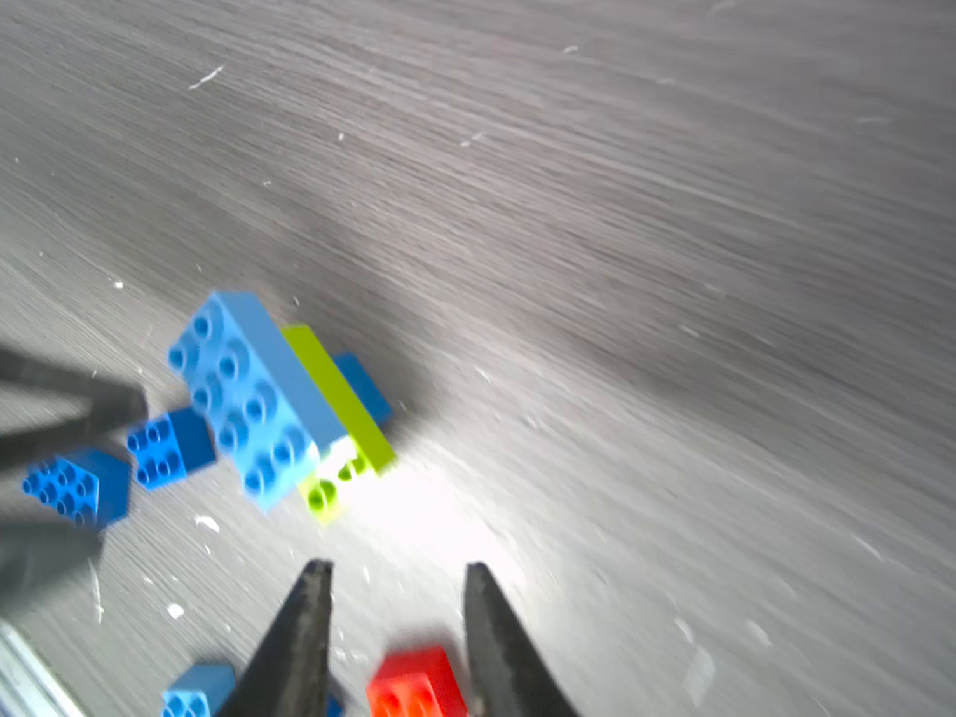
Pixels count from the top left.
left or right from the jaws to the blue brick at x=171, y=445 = left
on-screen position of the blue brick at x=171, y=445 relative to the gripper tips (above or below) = above
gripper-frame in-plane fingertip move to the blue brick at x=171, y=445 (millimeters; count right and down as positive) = -123, 51
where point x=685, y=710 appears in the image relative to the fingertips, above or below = below
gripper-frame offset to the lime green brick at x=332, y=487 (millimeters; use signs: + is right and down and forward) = -31, 23, 50
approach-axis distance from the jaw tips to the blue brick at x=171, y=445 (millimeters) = 103
